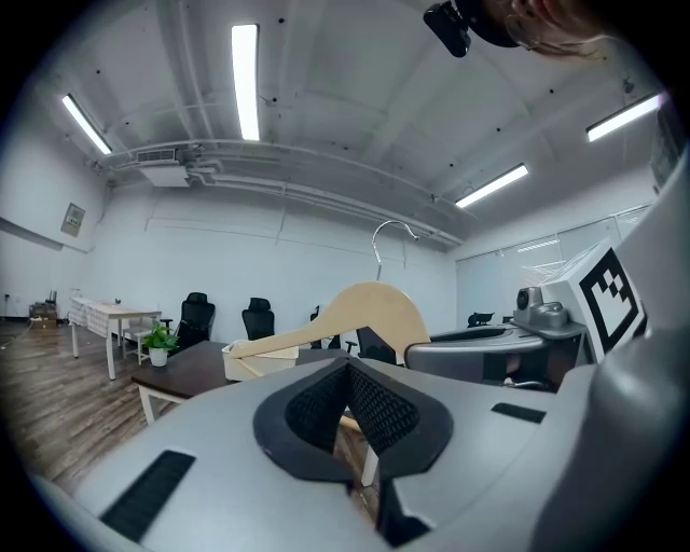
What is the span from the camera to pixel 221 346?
103.4cm

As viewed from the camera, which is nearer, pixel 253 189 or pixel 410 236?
pixel 253 189

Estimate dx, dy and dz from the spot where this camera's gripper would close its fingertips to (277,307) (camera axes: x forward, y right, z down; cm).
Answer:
(228.9, -103.7, 40.4)

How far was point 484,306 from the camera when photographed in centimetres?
255.5

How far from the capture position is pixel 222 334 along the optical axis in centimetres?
206.8

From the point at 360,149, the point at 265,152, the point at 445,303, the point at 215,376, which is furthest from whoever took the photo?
the point at 445,303

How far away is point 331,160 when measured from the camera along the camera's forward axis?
2476 millimetres

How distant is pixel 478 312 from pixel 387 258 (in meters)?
2.15

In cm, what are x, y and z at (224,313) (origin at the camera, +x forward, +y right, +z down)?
(213.4, -181.7, 53.2)

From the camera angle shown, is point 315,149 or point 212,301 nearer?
point 212,301

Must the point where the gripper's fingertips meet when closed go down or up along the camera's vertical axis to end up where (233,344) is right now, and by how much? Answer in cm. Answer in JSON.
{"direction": "down", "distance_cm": 30.7}

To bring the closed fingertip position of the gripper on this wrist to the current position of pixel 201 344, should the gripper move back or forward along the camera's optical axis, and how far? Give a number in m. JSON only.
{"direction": "forward", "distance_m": 0.852}

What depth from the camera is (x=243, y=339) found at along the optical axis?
216.1 cm

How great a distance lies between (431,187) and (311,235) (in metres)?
2.71

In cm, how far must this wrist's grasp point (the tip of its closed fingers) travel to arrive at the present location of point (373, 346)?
175.5

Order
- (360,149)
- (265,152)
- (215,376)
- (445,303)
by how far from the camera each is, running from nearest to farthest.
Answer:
(215,376)
(265,152)
(360,149)
(445,303)

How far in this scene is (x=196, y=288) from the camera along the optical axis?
6.653 feet

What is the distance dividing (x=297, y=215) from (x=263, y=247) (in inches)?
32.23

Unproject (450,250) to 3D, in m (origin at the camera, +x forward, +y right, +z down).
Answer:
(3.514, 2.563, -0.671)

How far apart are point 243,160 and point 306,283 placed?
223.0 centimetres

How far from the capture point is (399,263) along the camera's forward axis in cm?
315.6

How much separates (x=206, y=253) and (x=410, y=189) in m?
3.88

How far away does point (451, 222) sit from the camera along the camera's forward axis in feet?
11.39

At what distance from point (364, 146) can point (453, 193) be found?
2.06 m

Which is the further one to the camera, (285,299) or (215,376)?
(285,299)

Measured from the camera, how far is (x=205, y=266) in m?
2.12

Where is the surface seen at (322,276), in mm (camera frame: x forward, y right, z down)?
(2675, -352, -29)
